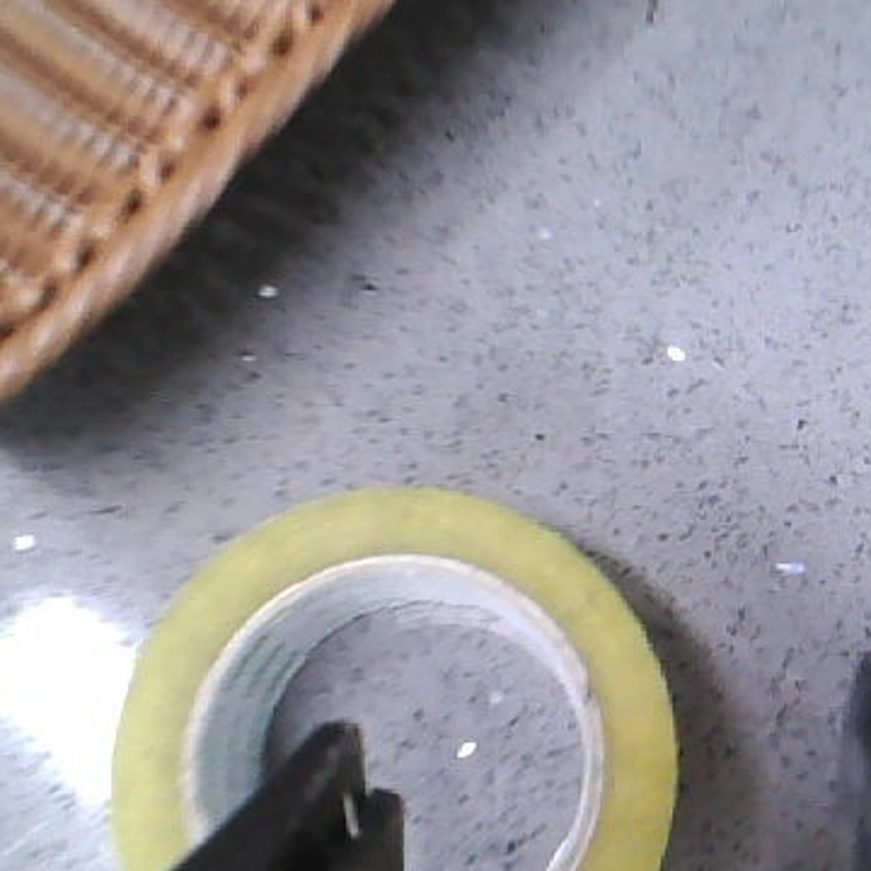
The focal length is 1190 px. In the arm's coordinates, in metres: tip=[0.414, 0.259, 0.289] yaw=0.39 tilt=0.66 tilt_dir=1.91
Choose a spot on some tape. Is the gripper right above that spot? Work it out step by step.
Tape: at (361, 552)
Spot straight below the gripper: (596, 822)
Gap right in the picture ≈ -0.047 m
Gap up in the picture ≈ 0.054 m
Picture right, in the arm's axes = (cos(yaw), sin(yaw)) = (cos(0.39), sin(0.39)) = (0.925, 0.380)
Picture up, in the arm's axes = (-sin(yaw), cos(yaw)) = (-0.380, 0.925)
Move = gap right × picture right + gap up × picture up = -0.047 × (0.925, 0.380) + 0.054 × (-0.380, 0.925) = (-0.064, 0.032) m
Goal = tip + move = (0.414, 0.259) + (-0.064, 0.032) = (0.350, 0.291) m
Distance to move = √((-0.064)² + 0.032²) = 0.072 m
Lined up (within 0.02 m)? 0.072 ≥ 0.02, so no
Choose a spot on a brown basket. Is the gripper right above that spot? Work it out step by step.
Brown basket: at (49, 90)
Spot straight below the gripper: (596, 822)
Gap right in the picture ≈ -0.133 m
Gap up in the picture ≈ 0.180 m
Picture right, in the arm's axes = (cos(yaw), sin(yaw)) = (cos(0.39), sin(0.39)) = (0.925, 0.380)
Picture up, in the arm's axes = (-sin(yaw), cos(yaw)) = (-0.380, 0.925)
Move = gap right × picture right + gap up × picture up = -0.133 × (0.925, 0.380) + 0.180 × (-0.380, 0.925) = (-0.191, 0.116) m
Goal = tip + move = (0.414, 0.259) + (-0.191, 0.116) = (0.223, 0.375) m
Distance to move = √((-0.191)² + 0.116²) = 0.223 m
Lined up (within 0.02 m)? 0.223 ≥ 0.02, so no
